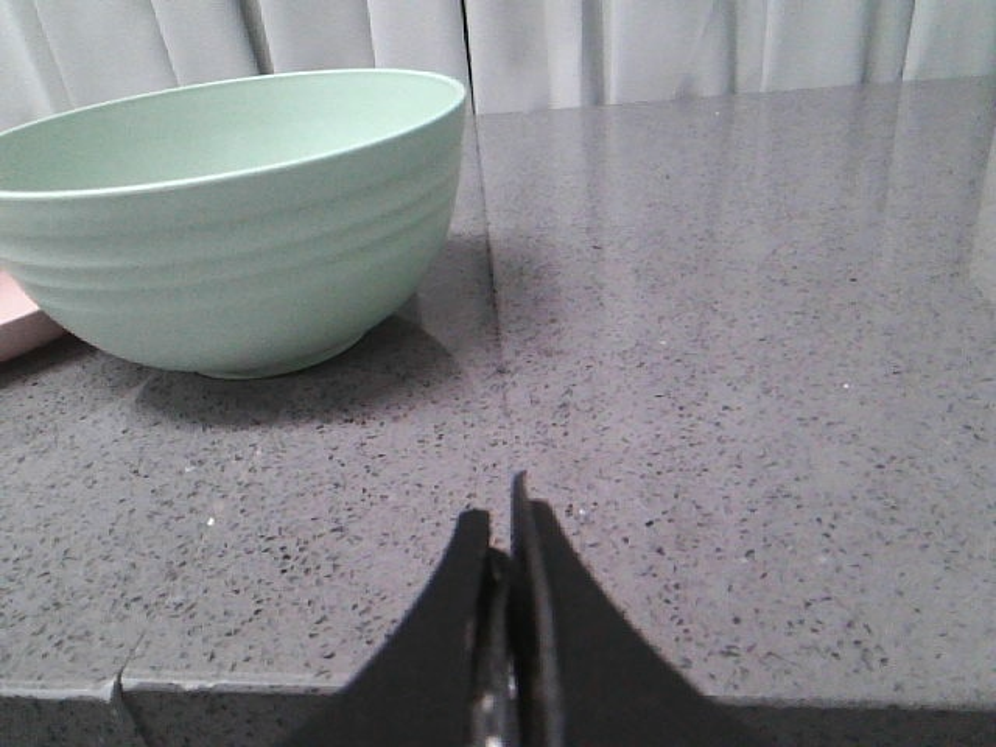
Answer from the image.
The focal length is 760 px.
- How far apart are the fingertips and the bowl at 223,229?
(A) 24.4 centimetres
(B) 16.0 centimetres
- (B) 16.0 centimetres
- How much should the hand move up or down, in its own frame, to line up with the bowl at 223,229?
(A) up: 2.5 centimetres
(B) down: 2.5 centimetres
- (A) up: 2.5 centimetres
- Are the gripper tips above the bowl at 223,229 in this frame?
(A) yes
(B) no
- (B) no
